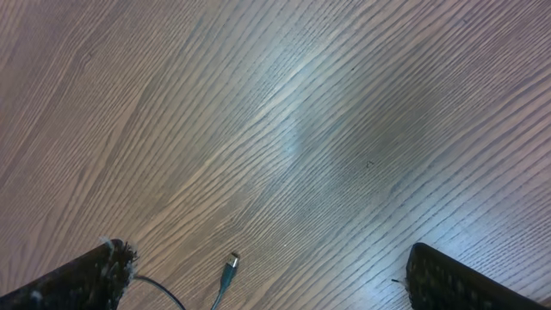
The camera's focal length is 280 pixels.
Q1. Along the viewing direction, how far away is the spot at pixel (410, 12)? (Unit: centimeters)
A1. The spot at pixel (410, 12) sits about 27.4 centimeters away.

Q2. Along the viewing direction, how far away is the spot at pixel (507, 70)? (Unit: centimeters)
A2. The spot at pixel (507, 70) sits about 26.5 centimeters away.

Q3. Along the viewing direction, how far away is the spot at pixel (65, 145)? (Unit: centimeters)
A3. The spot at pixel (65, 145) sits about 39.0 centimeters away.

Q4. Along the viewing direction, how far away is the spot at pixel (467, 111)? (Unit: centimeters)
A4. The spot at pixel (467, 111) sits about 27.8 centimeters away.

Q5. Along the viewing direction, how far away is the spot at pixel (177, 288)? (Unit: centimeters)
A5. The spot at pixel (177, 288) sits about 39.2 centimeters away.

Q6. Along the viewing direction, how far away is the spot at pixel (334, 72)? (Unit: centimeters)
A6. The spot at pixel (334, 72) sits about 29.9 centimeters away.

